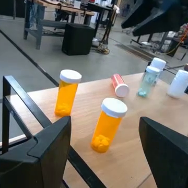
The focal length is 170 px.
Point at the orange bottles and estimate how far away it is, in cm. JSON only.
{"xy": [108, 125], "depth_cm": 17.8}
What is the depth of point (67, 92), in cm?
21.4
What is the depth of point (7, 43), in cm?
305.8
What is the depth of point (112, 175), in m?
0.176
